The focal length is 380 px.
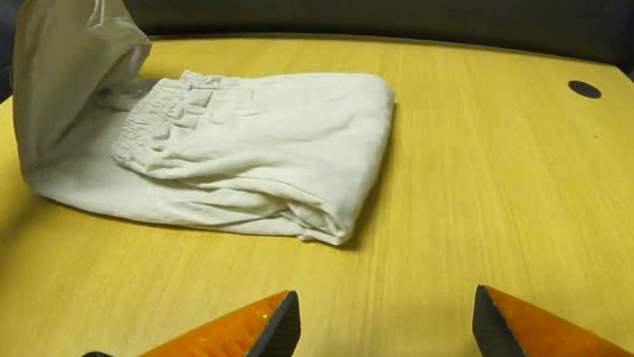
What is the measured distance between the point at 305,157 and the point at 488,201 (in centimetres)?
15.9

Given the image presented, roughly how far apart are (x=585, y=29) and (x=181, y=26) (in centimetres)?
75.2

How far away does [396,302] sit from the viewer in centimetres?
22.2

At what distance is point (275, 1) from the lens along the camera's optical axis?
1.792ft

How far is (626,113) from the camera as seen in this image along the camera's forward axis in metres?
0.37

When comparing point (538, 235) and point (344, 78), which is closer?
point (538, 235)

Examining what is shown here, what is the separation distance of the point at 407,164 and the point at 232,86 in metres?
0.22

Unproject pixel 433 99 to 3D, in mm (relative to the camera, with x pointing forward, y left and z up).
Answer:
(419, -142, 109)

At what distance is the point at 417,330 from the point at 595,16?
0.62 metres

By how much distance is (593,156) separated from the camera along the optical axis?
1.024ft

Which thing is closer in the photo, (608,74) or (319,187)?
(319,187)

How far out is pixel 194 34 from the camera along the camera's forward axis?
651mm

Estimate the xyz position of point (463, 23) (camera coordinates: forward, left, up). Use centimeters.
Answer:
(51.4, -23.4, 29.0)

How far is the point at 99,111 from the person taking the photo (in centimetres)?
38.9

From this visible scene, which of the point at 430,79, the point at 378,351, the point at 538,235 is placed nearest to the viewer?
the point at 378,351

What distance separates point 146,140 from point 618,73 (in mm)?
751

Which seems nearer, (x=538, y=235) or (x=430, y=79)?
(x=538, y=235)

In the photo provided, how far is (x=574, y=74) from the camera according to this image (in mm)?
466

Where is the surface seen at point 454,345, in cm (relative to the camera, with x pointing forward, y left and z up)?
(19.2, -7.8, -11.9)

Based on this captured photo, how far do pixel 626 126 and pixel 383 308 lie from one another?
42.3 centimetres

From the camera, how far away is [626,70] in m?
0.49

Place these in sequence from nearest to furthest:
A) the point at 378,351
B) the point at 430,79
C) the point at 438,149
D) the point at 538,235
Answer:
1. the point at 378,351
2. the point at 538,235
3. the point at 438,149
4. the point at 430,79

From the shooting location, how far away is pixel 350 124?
0.31 m
